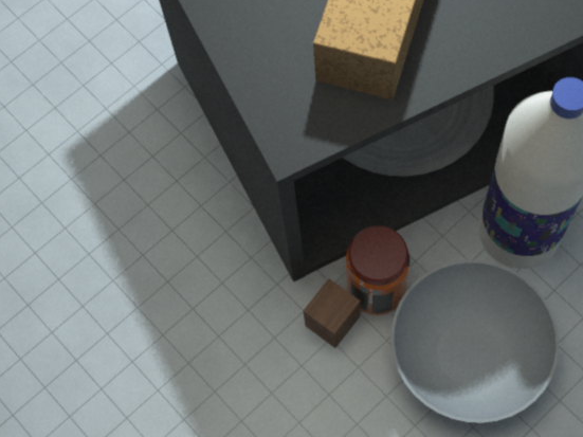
In this image, which is closer: the block at <331, 313> or the bottle at <541, 175>?
the bottle
Compute the depth of the spot at <466, 359> in camera coordinates.
114.3 centimeters
Find the distance between the jar at <378, 269> and the camera.
107.3 centimeters
Give an estimate of the distance between the bottle at <541, 175> and the spot at <414, 152>.
26.2 centimeters
